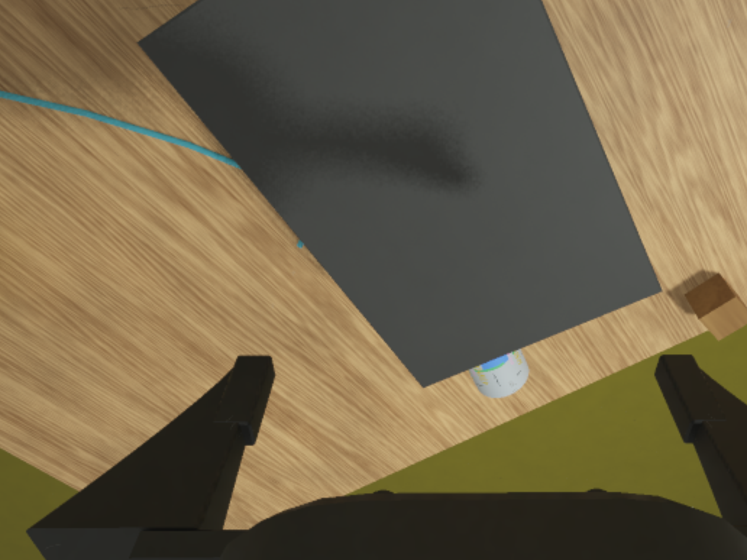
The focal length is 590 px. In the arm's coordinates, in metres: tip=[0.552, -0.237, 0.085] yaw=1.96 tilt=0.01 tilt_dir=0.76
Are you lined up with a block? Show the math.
Block: at (718, 307)
Going straight down, the gripper lands at: (454, 216)
Gap right in the picture ~ 0.147 m
Gap up in the picture ~ -0.089 m
Picture right, in the arm's axes = (cos(yaw), sin(yaw)) = (cos(1.96), sin(1.96)) = (-0.379, 0.925)
Picture up, in the arm's axes = (-sin(yaw), cos(yaw)) = (-0.925, -0.379)
Move = gap right * picture right + gap up * picture up = 0.147 * (-0.379, 0.925) + (-0.089) * (-0.925, -0.379) = (0.027, 0.170) m
Target = tip + move = (0.552, -0.237) + (0.027, 0.170) = (0.579, -0.067) m
Distance to move = sqrt(0.027**2 + 0.170**2) = 0.172 m
Lined up (within 0.02 m)? 0.172 >= 0.02, so no
